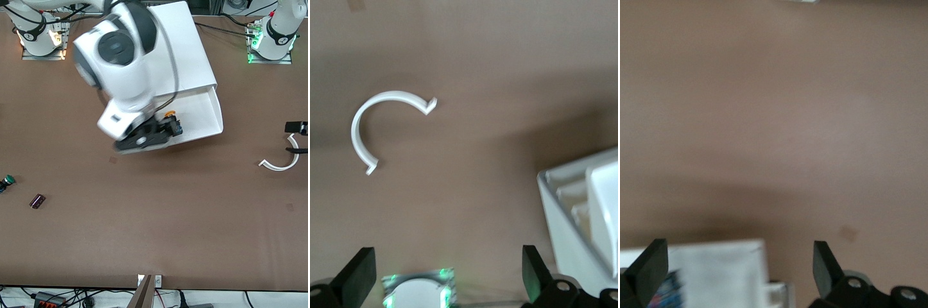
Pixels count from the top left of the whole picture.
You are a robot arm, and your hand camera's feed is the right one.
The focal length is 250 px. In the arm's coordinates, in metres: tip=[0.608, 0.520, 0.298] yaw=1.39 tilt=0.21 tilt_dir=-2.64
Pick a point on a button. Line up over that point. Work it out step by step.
Button: pixel (671, 288)
Going straight down, the gripper lands at: (773, 193)
Offset right in the picture ~ -0.090 m
Offset up in the picture ~ -0.073 m
Picture right, in the arm's axes = (cos(yaw), sin(yaw)) = (cos(1.39), sin(1.39)) = (0.180, 0.984)
Picture up, in the arm's axes = (-sin(yaw), cos(yaw)) = (-0.984, 0.180)
Move = offset right * picture right + offset up * picture up = -0.090 * (0.180, 0.984) + (-0.073) * (-0.984, 0.180) = (0.056, -0.102) m
Goal = tip + move = (0.608, 0.520) + (0.056, -0.102) = (0.664, 0.418) m
Distance to move = sqrt(0.056**2 + (-0.102)**2) = 0.116 m
Lined up before moving (within 0.02 m)? 0.116 >= 0.02, so no
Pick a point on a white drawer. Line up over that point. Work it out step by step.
White drawer: pixel (719, 270)
Going straight down, the gripper lands at: (773, 193)
Offset right in the picture ~ -0.042 m
Offset up in the picture ~ -0.055 m
Picture right, in the arm's axes = (cos(yaw), sin(yaw)) = (cos(1.39), sin(1.39)) = (0.180, 0.984)
Picture up, in the arm's axes = (-sin(yaw), cos(yaw)) = (-0.984, 0.180)
Move = offset right * picture right + offset up * picture up = -0.042 * (0.180, 0.984) + (-0.055) * (-0.984, 0.180) = (0.047, -0.051) m
Goal = tip + move = (0.608, 0.520) + (0.047, -0.051) = (0.655, 0.469) m
Distance to move = sqrt(0.047**2 + (-0.051)**2) = 0.069 m
Lined up before moving (within 0.02 m)? 0.069 >= 0.02, so no
